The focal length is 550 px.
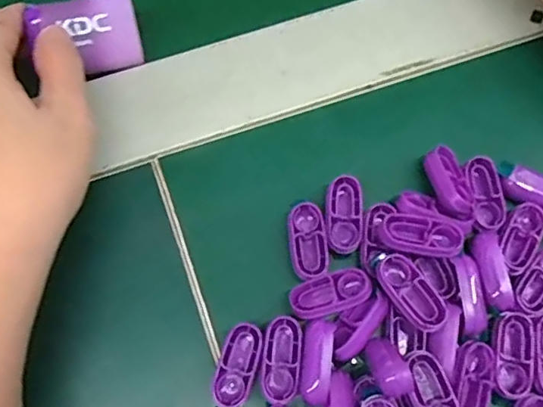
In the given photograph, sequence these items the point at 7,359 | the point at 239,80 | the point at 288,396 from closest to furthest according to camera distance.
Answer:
the point at 7,359, the point at 288,396, the point at 239,80

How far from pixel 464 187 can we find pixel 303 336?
9.6cm

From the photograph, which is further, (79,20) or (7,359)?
(79,20)

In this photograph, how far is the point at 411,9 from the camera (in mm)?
285

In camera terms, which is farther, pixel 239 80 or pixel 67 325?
pixel 239 80

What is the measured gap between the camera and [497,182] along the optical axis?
0.248 metres

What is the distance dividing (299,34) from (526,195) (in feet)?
0.438

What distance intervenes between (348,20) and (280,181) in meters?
0.092

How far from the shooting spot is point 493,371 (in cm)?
22.5

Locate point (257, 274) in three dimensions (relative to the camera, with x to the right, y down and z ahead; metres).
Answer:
(-0.007, 0.033, 0.257)

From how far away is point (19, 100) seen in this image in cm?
21.1

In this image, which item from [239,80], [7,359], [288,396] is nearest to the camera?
[7,359]

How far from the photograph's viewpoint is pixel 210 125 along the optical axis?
0.265m

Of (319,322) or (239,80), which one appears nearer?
(319,322)

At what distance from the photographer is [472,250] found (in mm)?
238

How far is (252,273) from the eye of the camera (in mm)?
256

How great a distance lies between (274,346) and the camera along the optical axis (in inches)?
8.81

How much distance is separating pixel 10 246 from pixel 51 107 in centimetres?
5.9

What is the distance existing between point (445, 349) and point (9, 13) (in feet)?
0.786

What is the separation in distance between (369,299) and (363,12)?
0.150 metres

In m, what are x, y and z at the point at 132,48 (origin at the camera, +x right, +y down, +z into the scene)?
(-0.068, -0.076, 0.272)

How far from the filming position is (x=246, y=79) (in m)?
0.273

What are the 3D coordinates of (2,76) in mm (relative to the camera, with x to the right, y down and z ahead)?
(-104, -49, 213)
